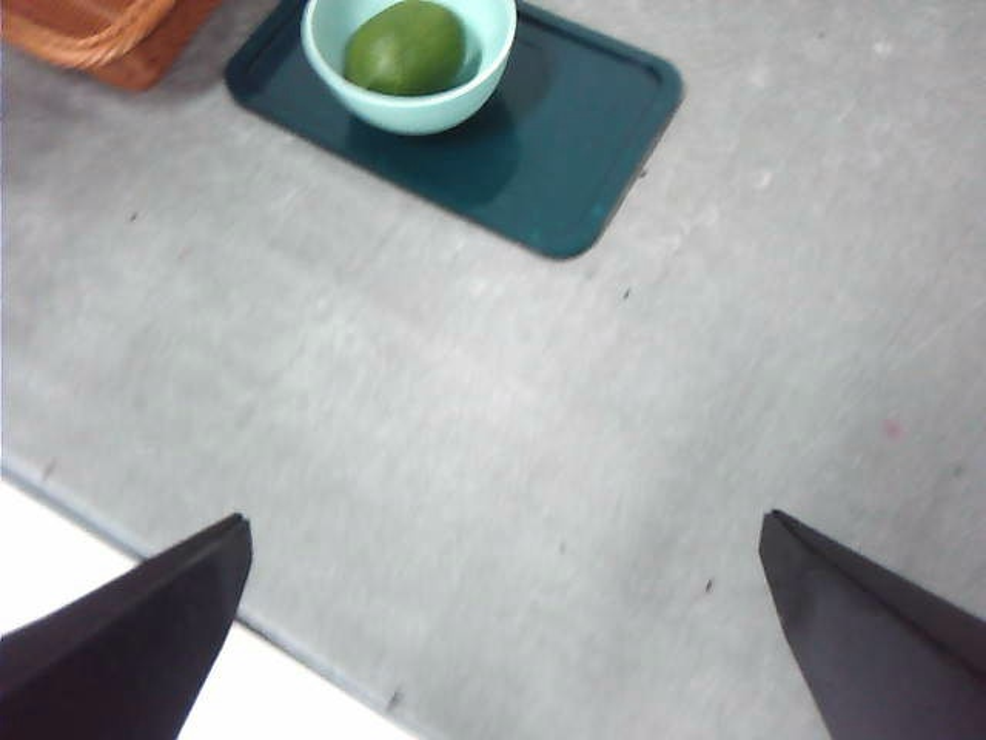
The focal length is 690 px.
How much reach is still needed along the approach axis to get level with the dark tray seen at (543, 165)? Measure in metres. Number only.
0.344

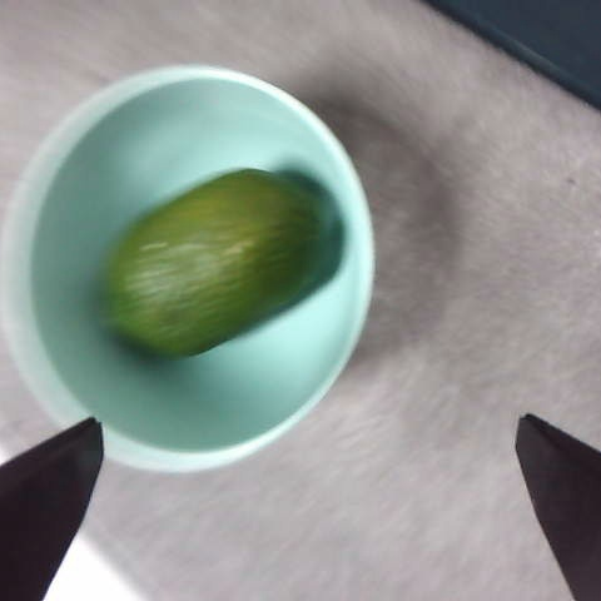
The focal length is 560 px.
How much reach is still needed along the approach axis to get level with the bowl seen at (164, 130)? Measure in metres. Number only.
0.102

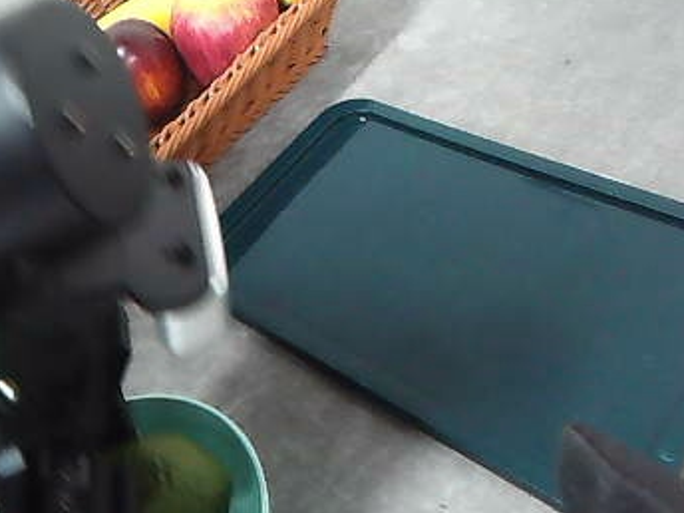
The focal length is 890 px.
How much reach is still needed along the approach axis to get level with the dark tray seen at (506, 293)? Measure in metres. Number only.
0.286

